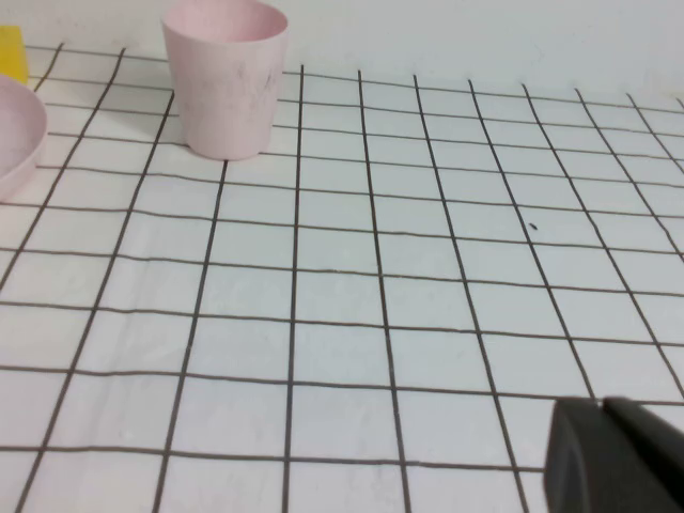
Q1. Quick one: depth of the spot at pixel column 446, row 371?
A1. 34.0 cm

Q2. Does the spot at pixel column 361, row 275 appear deeper in the image than the spot at pixel column 136, row 429?
A2. yep

Q3. distance from the spot at pixel column 321, row 65 to the spot at pixel column 550, row 382?
A3. 33.9 cm

